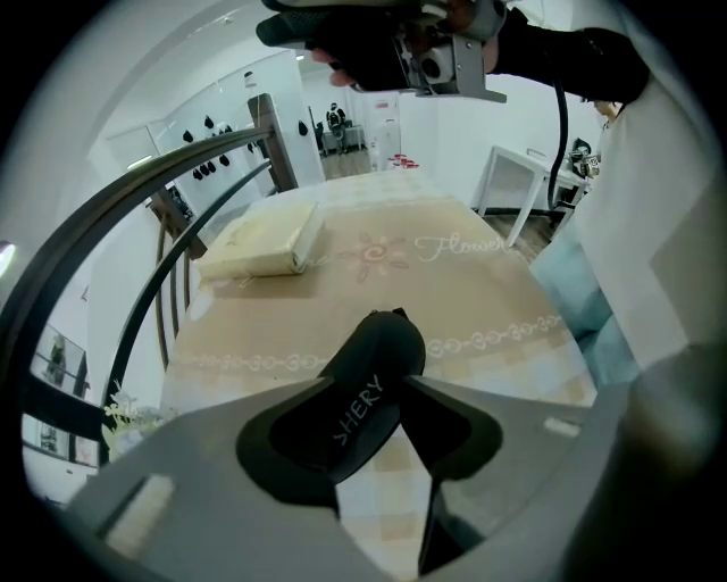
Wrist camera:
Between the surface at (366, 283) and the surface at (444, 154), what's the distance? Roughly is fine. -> About 1584 millimetres
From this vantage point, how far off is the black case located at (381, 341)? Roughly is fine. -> About 111 millimetres
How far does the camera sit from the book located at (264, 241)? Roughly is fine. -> About 234 millimetres
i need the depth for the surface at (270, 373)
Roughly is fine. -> About 162 millimetres
